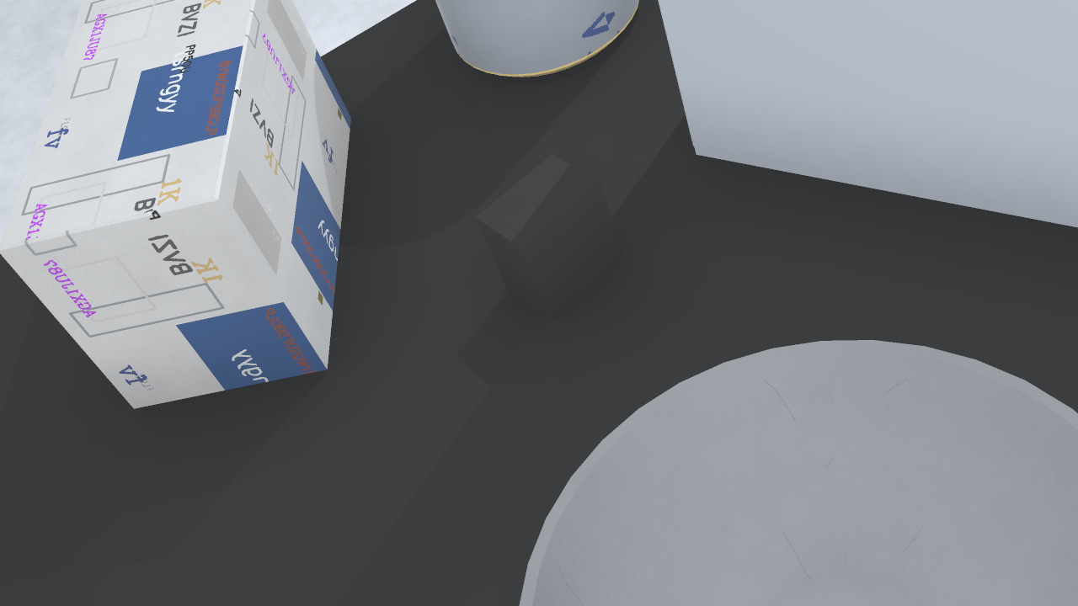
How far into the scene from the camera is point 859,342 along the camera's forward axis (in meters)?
0.304

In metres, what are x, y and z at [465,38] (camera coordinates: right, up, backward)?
(-0.027, 0.096, -0.464)

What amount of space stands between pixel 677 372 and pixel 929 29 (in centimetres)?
11.5

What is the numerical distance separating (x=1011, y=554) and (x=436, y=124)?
0.846ft

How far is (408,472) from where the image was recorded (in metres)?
0.369

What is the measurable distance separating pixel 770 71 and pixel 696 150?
0.051 metres

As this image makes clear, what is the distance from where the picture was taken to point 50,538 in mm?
389

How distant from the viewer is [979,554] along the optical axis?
298 mm

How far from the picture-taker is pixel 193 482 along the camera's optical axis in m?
0.388

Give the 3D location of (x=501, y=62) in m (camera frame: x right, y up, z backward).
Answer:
(-0.014, 0.087, -0.463)

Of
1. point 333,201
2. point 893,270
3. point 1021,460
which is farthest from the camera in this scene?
point 333,201

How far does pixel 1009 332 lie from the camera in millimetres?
345

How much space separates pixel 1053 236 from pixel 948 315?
0.039 metres

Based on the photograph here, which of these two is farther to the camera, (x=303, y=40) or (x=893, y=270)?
(x=303, y=40)

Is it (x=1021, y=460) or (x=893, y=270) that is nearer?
(x=1021, y=460)

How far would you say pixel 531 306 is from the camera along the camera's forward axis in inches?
15.59

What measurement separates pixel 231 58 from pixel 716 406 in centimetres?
18.4

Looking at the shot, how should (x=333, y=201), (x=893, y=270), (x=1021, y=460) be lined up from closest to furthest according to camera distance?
1. (x=1021, y=460)
2. (x=893, y=270)
3. (x=333, y=201)

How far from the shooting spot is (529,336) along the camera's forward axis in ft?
1.279

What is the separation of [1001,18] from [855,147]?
69 mm

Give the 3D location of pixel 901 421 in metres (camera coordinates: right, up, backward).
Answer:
(0.087, -0.028, -0.307)

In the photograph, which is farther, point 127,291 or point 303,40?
point 303,40

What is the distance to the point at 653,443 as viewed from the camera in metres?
0.310
